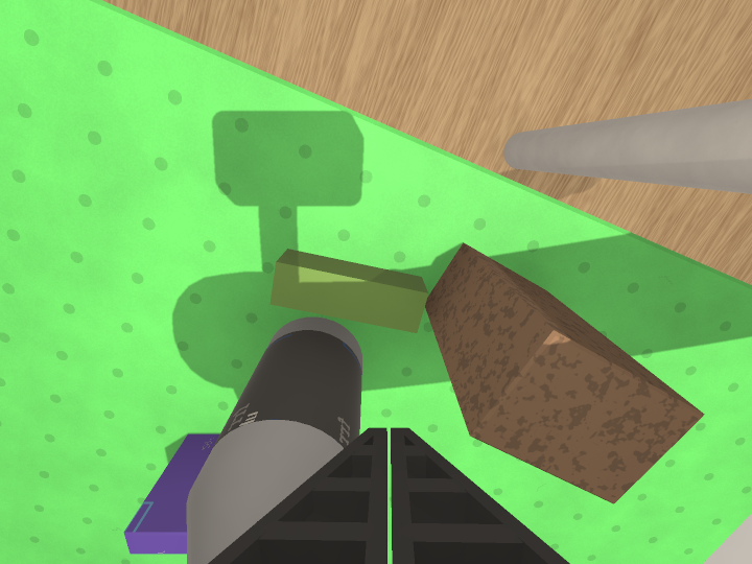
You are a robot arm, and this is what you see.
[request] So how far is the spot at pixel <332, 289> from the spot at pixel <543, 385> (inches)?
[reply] 3.6
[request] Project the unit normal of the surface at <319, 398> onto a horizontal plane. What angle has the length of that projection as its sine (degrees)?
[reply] 90
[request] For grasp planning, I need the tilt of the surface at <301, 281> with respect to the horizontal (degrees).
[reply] 0
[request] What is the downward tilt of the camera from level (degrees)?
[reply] 71
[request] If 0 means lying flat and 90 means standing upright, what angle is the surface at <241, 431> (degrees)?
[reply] 90
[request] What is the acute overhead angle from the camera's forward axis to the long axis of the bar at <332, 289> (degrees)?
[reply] 76
